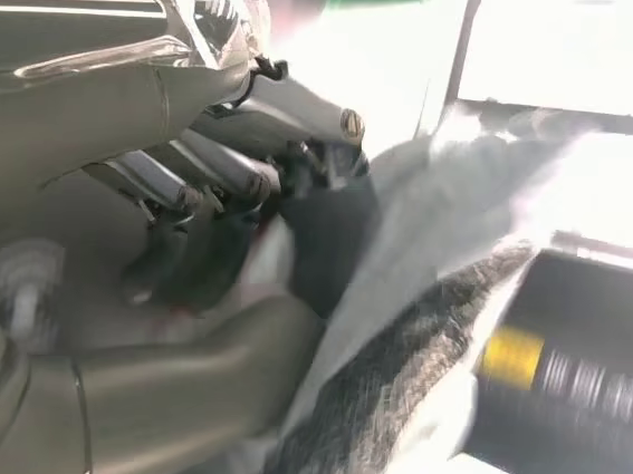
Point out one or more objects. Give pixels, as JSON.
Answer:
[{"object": "package", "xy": [428, 252]}]

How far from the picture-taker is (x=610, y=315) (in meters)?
0.25

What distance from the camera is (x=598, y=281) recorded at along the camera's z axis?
24.8 cm

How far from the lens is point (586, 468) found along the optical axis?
0.25m

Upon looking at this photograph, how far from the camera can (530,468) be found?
266 millimetres

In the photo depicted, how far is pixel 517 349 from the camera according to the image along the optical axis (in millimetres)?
268

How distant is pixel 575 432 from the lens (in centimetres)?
25.5

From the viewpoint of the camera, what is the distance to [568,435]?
0.839 feet
